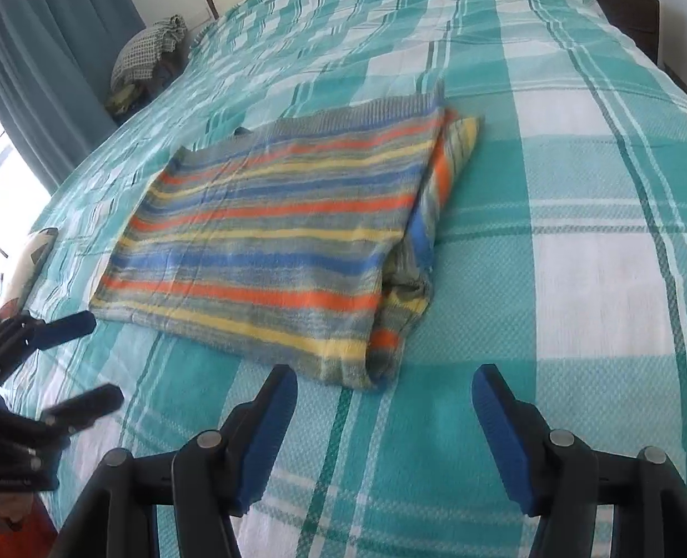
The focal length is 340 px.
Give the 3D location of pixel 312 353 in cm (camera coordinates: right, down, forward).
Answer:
(-1.7, 4.1, 18.2)

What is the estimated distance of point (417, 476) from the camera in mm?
130

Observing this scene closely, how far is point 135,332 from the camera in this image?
0.267 meters

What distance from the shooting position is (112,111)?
1707 millimetres

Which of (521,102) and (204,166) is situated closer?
(521,102)

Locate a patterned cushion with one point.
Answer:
[30, 256]

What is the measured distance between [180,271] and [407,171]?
0.211m

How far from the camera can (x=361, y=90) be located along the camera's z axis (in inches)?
13.87

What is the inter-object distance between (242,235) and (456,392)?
20.7 cm

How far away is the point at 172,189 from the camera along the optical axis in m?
0.409

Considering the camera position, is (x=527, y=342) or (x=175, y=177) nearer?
(x=527, y=342)

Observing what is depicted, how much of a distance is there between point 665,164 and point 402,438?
0.806 ft

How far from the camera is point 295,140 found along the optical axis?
0.323 m

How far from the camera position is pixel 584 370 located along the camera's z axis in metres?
0.121

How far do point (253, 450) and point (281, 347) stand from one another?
0.121 meters

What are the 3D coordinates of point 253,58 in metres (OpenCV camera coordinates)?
(-0.296, -0.671, 0.868)

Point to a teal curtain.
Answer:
(45,50)

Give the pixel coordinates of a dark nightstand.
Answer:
(627,17)

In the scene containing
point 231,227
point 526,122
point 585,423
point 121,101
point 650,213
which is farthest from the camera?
point 121,101

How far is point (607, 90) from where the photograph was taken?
203mm
